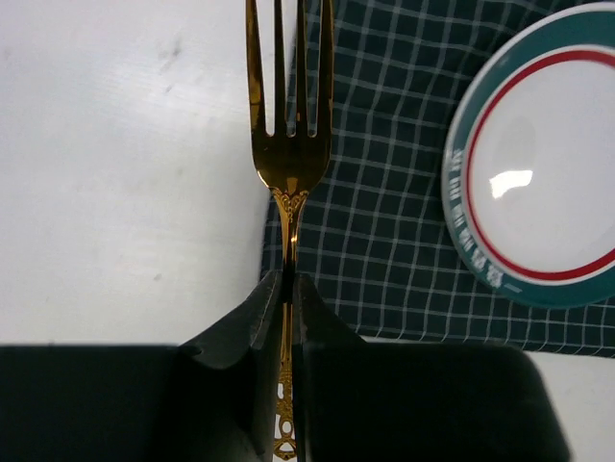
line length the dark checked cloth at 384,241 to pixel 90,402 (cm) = 24.2
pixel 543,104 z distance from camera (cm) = 24.8
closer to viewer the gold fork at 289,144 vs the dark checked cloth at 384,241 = gold fork
